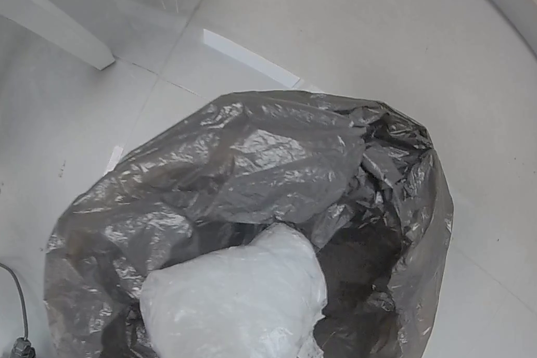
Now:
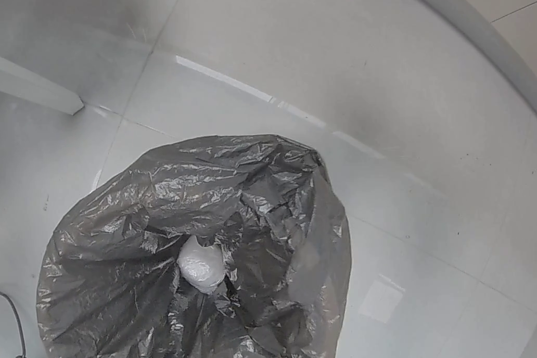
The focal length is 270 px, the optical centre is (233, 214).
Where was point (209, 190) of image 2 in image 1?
[315, 151]
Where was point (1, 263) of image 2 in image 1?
[7, 233]
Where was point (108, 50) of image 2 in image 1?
[147, 3]
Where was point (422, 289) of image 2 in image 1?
[456, 294]
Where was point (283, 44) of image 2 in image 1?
[343, 16]
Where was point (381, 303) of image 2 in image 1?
hidden
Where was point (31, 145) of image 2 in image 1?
[50, 103]
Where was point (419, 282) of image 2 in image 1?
[454, 287]
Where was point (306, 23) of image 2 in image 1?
out of view
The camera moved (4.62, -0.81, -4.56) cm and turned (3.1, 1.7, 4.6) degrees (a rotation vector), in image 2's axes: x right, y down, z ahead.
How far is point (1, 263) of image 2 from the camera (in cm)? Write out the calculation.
Match in image 1: (7, 233)
Lens distortion: too large to triangulate
Depth by eye ≈ 40.5 cm
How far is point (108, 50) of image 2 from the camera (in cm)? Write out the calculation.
Match in image 1: (147, 3)
Lens distortion: too large to triangulate
Depth by eye ≈ 36.8 cm
